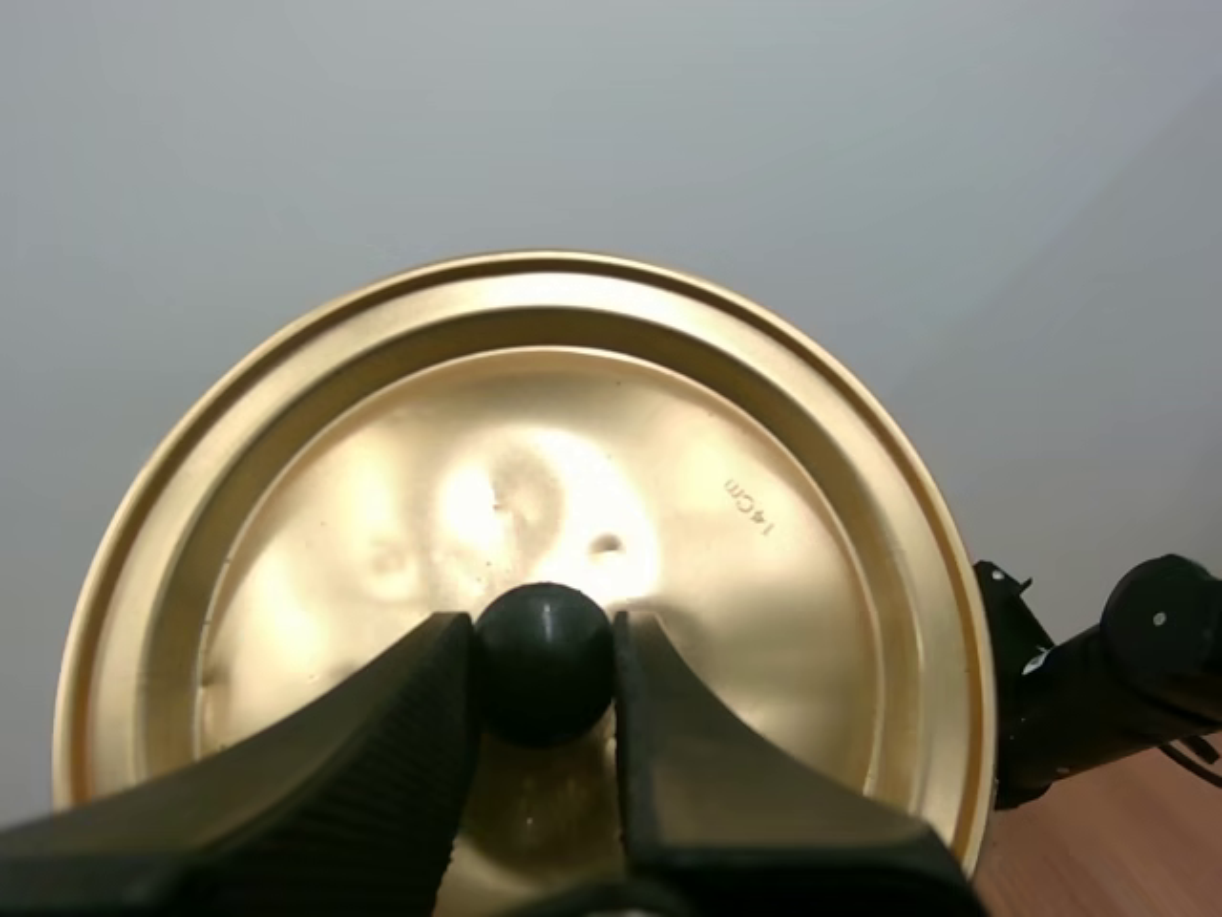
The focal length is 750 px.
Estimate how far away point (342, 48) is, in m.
0.356
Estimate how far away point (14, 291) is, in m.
0.369
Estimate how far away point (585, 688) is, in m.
0.124
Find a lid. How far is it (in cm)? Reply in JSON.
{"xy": [600, 425], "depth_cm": 15.6}
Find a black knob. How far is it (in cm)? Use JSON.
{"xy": [545, 663], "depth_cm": 12.2}
